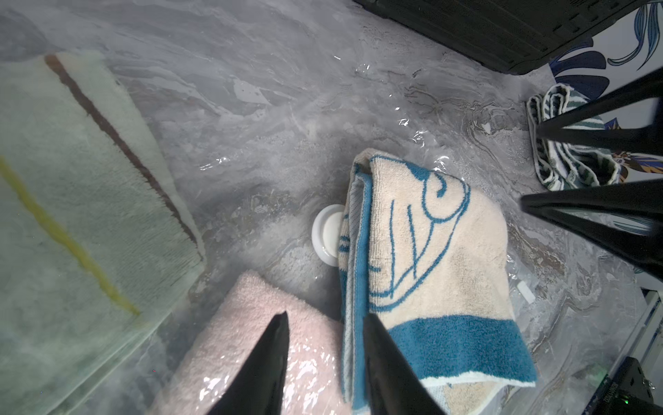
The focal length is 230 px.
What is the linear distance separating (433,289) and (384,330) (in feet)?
0.47

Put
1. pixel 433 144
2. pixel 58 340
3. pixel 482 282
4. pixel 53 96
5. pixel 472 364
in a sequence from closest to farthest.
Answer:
pixel 58 340
pixel 53 96
pixel 472 364
pixel 482 282
pixel 433 144

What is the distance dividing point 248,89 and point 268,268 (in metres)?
0.16

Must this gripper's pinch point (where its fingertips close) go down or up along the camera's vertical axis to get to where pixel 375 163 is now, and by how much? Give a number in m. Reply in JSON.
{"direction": "up", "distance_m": 0.077}

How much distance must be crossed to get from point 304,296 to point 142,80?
0.22m

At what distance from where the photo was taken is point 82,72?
173 millimetres

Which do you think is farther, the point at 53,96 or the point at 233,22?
the point at 233,22

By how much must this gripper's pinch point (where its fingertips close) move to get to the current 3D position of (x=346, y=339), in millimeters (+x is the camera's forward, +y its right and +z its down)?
(82, 15, 51)

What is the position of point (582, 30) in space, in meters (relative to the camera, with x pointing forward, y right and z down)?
(0.303, 0.335, -0.205)

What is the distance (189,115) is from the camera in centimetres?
19.7

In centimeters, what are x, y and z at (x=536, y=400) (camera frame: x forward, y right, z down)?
(29.2, 26.3, 23.8)

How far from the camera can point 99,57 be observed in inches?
7.07

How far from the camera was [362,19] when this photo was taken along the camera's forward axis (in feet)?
0.98

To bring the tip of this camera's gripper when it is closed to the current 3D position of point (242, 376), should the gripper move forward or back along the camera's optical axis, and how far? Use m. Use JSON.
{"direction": "back", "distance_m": 0.031}

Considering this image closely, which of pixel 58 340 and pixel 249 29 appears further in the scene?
pixel 249 29

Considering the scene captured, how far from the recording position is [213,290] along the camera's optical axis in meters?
0.18

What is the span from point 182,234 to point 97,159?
7.5cm

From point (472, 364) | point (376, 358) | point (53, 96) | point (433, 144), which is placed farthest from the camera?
point (433, 144)

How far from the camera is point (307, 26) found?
26.3 cm

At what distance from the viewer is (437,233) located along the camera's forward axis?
207 millimetres

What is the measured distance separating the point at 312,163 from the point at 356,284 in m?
0.12

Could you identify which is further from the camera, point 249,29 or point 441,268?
point 249,29

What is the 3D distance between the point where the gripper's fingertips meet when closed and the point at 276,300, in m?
0.09

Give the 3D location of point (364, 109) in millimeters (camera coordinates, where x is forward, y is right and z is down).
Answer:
(273, 44, -97)

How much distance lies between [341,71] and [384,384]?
277 mm

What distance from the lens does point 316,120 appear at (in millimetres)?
245

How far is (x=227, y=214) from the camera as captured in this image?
19.5 cm
